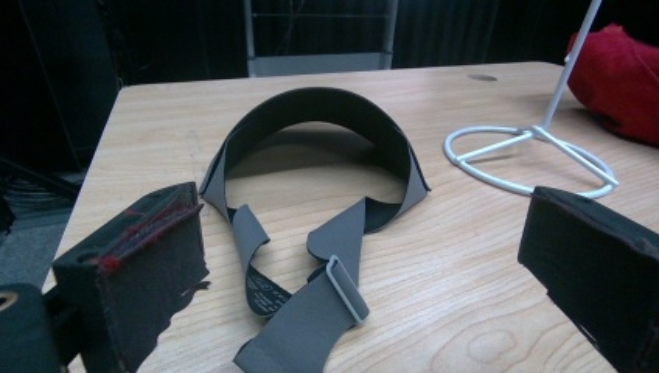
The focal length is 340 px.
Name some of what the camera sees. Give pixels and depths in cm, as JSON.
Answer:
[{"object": "visor", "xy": [319, 167], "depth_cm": 28.0}]

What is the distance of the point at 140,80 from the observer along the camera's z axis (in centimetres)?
174.3

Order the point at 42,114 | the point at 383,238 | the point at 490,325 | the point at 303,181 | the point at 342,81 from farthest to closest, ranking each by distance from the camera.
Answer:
the point at 42,114 > the point at 342,81 > the point at 303,181 > the point at 383,238 > the point at 490,325

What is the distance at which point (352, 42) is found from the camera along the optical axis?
2032 mm

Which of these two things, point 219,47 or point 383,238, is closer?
point 383,238

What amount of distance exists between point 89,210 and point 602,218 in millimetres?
261

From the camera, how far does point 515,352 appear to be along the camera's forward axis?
0.473ft

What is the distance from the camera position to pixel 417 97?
461mm

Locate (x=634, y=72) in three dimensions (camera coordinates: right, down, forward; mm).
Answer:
(303, -114, 333)

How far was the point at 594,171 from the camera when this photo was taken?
0.874 ft

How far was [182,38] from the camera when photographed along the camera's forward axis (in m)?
1.512

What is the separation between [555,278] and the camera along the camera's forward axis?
80mm

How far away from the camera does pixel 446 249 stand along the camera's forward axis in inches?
7.85

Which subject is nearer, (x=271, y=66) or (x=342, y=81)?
(x=342, y=81)

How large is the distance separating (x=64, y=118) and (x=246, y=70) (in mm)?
796

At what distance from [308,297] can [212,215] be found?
11.2 cm

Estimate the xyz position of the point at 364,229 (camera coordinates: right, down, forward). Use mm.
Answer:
(21, 26, 209)

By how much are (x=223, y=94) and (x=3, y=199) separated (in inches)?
45.92
